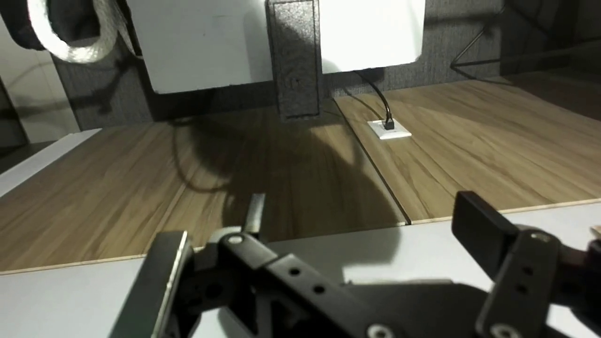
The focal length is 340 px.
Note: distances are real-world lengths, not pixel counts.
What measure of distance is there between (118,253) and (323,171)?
16.56 inches

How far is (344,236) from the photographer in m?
0.54

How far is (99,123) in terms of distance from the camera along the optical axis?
4.466ft

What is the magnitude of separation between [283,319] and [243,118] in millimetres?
1170

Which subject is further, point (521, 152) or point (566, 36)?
point (566, 36)

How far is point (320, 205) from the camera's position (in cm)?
63.1

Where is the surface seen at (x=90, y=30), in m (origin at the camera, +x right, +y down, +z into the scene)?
(-0.243, -0.160, 0.400)

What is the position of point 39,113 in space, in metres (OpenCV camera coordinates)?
(-0.993, -0.210, 1.314)

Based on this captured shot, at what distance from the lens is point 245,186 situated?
0.74 m

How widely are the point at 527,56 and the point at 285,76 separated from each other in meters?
1.26

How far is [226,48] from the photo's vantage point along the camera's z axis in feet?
1.20

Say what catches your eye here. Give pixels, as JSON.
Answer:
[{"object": "cable", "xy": [388, 117]}]

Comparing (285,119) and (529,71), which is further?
(529,71)

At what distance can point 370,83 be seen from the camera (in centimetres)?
128.9

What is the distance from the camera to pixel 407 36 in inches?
14.37

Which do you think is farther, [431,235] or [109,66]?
[109,66]

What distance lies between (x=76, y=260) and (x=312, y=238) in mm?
391

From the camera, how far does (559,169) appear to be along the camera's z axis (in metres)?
0.64
